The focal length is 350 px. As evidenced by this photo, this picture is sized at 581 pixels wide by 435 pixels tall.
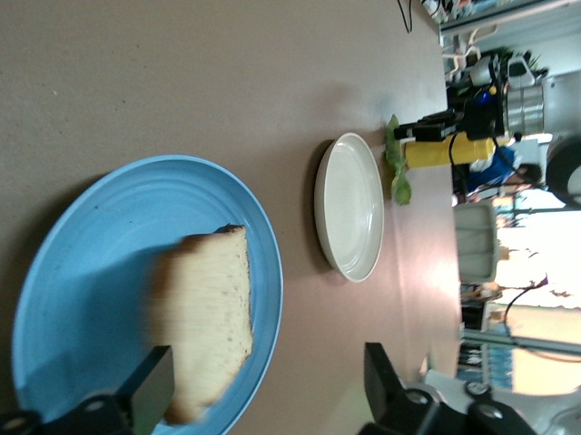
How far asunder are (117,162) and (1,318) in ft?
0.33

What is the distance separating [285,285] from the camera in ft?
1.22

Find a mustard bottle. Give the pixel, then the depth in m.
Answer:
[449,152], 0.706 m

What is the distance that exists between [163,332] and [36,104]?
0.441 feet

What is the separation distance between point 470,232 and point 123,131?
2.48 m

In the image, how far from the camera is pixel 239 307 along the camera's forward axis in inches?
8.10

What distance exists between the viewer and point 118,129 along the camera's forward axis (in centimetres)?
21.8

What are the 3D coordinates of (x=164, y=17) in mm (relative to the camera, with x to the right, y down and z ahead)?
(-93, -147, 251)

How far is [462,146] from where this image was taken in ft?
2.25

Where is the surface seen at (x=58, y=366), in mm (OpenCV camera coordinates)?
(-119, 73, 176)

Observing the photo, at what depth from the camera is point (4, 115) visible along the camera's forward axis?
0.17 metres

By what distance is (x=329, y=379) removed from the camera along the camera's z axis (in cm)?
44.6

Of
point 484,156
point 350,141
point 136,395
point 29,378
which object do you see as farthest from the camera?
point 484,156

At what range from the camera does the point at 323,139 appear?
1.515 ft

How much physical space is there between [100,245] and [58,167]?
1.86 inches

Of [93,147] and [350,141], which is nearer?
[93,147]

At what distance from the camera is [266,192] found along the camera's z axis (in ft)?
1.15

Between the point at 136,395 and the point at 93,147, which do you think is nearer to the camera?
the point at 136,395
